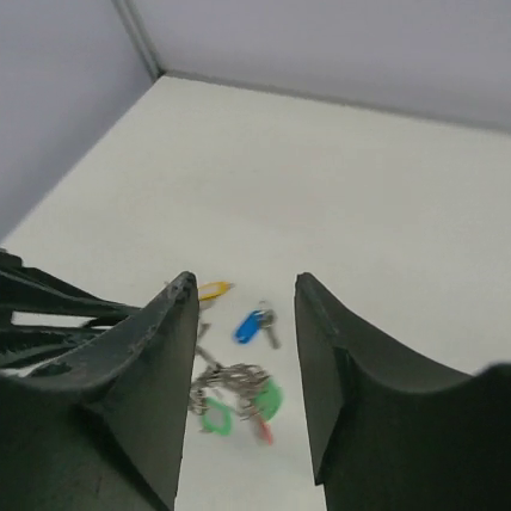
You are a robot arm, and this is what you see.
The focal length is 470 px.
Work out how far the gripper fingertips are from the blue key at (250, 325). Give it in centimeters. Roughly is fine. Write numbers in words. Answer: Forty-three centimetres
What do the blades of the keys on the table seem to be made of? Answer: Metal
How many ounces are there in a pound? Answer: 16 ounces
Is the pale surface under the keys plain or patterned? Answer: Plain
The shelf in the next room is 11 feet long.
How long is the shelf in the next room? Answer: 11 feet
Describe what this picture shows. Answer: Two dark gripper fingers reach over a pale surface where a bunch of keys with colourful tags or heads is lying, with grey panels behind.
